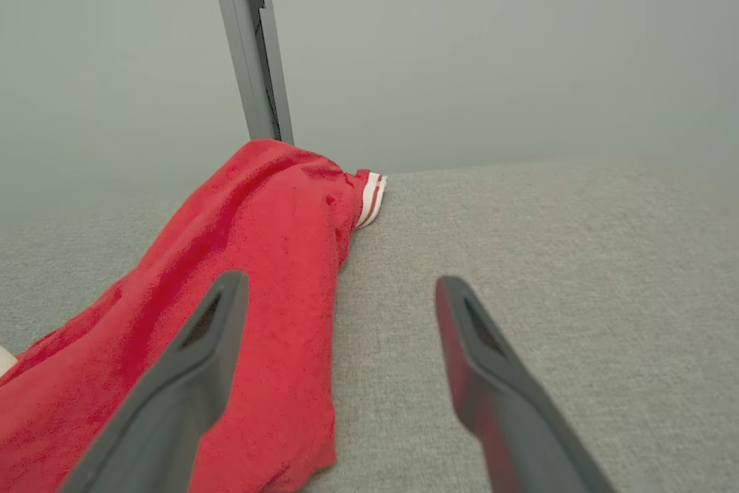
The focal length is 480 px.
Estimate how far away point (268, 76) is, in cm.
67.2
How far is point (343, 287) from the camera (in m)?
0.292
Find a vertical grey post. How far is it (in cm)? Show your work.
Location: (255, 4)
Opposite edges: (225, 33), (274, 22)
Span in the image = √((274 − 225)² + (33 − 22)²) = 50 px
True span ≈ 6.5 cm
Distance from the camera = focal length × true span / span in the image = 480 × 6.5 / 50 = 62.4 cm
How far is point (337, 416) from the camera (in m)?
0.221
